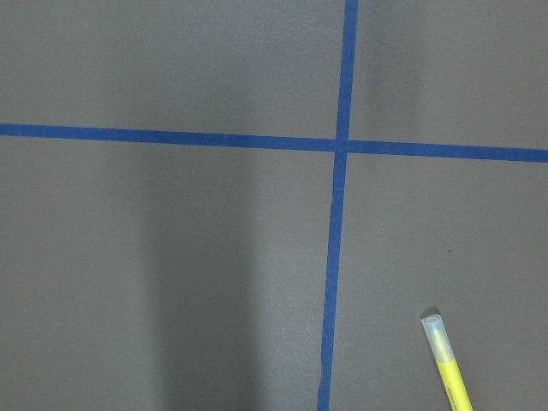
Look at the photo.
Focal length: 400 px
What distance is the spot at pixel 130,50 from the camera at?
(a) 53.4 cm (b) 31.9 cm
b
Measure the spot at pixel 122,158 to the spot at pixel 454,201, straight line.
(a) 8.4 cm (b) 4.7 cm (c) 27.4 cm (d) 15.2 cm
c
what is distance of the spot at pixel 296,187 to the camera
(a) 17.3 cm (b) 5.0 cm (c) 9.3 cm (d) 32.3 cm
d
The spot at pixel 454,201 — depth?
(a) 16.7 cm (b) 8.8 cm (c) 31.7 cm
c
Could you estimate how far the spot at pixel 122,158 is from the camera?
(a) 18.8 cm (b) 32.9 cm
b
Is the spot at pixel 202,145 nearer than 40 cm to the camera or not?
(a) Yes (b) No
a
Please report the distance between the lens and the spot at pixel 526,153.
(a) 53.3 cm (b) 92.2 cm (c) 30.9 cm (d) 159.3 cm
c
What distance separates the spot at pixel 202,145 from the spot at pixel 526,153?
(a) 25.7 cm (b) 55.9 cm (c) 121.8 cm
a
